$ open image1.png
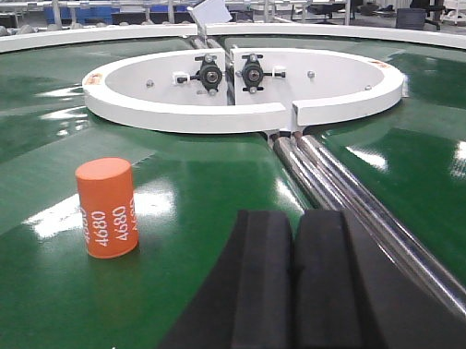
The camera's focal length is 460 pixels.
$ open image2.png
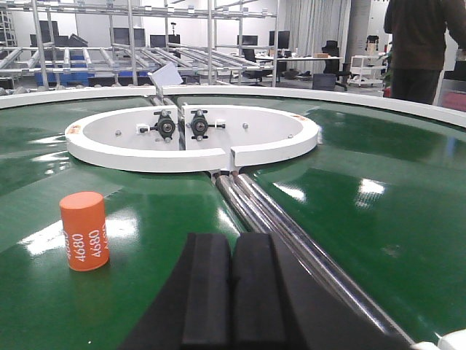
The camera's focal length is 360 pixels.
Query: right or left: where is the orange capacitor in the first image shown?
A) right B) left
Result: B
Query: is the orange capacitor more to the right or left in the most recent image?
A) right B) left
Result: B
